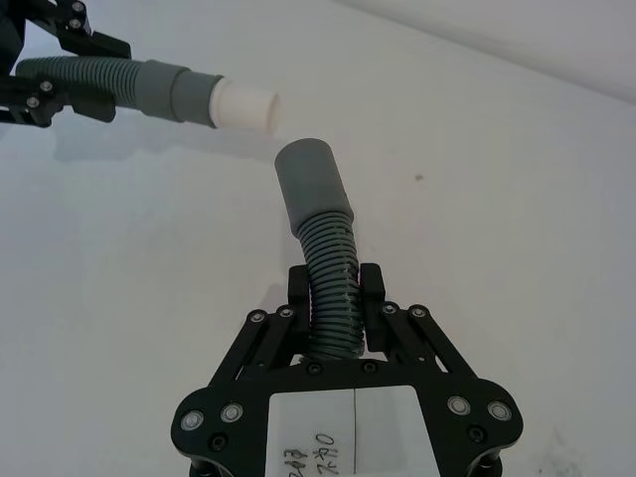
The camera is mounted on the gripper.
farther of point 365,70 and point 99,300	point 365,70
depth to point 611,258 (meters)	0.205
point 388,284 / point 153,277 distance (meters)	0.126
camera-to-point 488,264 distance (meters)	0.206
point 153,277 z-depth (meters)	0.211
point 248,264 camera depth (meters)	0.212
